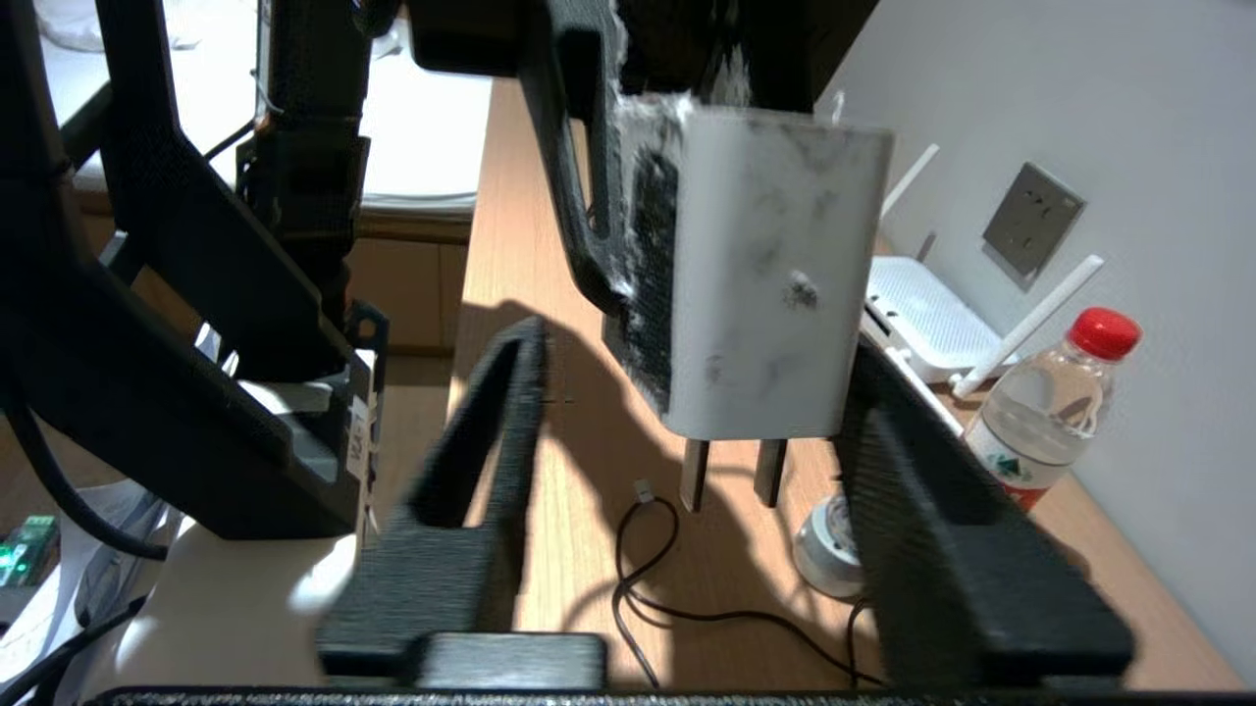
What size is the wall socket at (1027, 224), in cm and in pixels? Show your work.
True span ≈ 9.5 cm
Edge pixels: (1004, 257), (1057, 182)
Span in pixels = sqrt((1057 - 1004)^2 + (257 - 182)^2) = 92 px
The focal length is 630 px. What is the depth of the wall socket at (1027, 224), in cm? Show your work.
Depth = focal length * true span / span in pixels = 630 * 9.5 / 92 = 65.1 cm
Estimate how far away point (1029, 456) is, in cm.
41.0
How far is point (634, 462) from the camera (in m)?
0.503
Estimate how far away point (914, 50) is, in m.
0.889
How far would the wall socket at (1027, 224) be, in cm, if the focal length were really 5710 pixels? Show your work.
Depth = focal length * true span / span in pixels = 5710 * 9.5 / 92 = 589.6 cm
